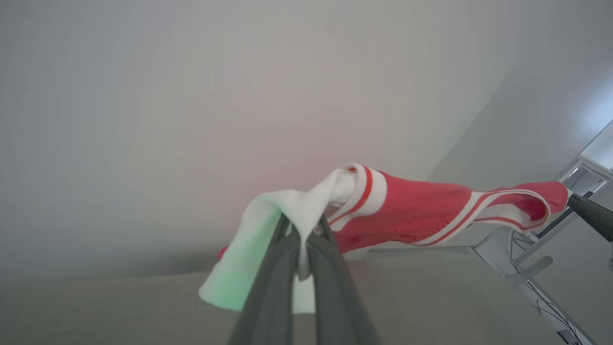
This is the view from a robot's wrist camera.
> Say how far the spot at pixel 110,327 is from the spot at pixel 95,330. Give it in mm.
13
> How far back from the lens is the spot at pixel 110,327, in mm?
226
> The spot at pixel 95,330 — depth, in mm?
218
